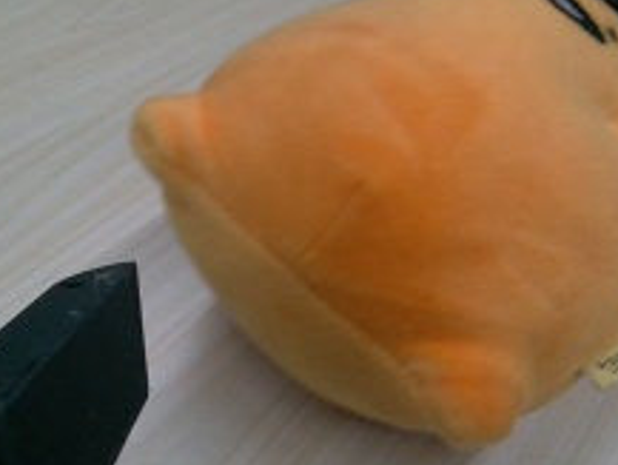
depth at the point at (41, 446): 2.8 inches
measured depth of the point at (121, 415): 3.6 inches
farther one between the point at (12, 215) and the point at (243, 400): the point at (12, 215)
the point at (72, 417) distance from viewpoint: 3.1 inches
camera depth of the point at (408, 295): 4.9 inches
